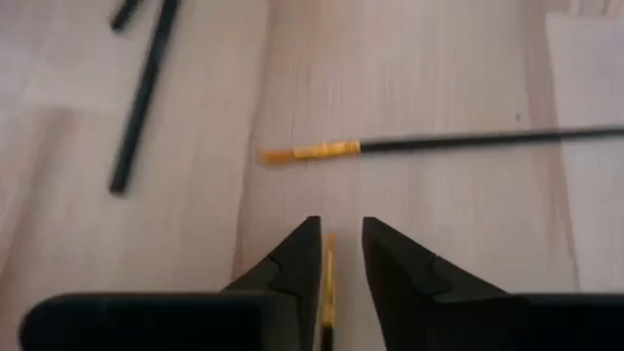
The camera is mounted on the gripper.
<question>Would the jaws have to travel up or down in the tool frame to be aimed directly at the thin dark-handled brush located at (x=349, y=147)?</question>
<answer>Up.</answer>
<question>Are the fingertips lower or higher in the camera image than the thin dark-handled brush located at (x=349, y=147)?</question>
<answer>Lower.</answer>
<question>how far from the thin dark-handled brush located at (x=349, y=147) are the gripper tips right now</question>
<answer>Around 0.038 m.</answer>
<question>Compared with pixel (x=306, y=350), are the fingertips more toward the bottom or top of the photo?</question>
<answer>Top.</answer>
